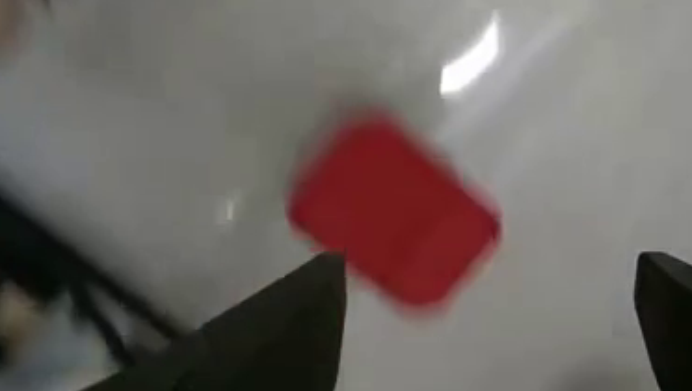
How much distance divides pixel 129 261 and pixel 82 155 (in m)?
0.050

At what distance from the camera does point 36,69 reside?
0.264 metres

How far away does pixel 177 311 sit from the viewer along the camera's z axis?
0.964ft

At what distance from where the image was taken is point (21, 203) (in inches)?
10.95

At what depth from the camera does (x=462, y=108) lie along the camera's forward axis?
0.273 m

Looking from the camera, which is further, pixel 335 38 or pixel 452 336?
pixel 452 336

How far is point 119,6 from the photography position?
0.258 m

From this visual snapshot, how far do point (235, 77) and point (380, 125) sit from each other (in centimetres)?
9.6

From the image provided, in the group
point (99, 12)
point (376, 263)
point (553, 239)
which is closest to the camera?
point (376, 263)

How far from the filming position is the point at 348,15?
0.856 ft

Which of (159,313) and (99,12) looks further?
(159,313)

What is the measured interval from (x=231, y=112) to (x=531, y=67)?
0.447ft

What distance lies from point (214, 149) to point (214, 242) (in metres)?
0.043

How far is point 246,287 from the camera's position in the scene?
0.957ft

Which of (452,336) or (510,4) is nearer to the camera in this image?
(510,4)

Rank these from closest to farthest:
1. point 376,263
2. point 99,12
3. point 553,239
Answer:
1. point 376,263
2. point 99,12
3. point 553,239

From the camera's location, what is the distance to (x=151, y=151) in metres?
0.274

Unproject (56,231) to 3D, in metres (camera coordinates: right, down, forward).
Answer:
(-0.123, 0.015, 0.282)

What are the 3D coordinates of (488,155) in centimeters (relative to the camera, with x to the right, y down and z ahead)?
(6.8, -1.9, 27.9)

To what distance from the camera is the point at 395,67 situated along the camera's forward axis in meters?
0.267

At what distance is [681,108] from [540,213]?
8.8 centimetres

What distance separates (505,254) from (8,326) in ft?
0.719

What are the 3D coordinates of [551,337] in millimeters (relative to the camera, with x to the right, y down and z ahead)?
(108, 75, 306)
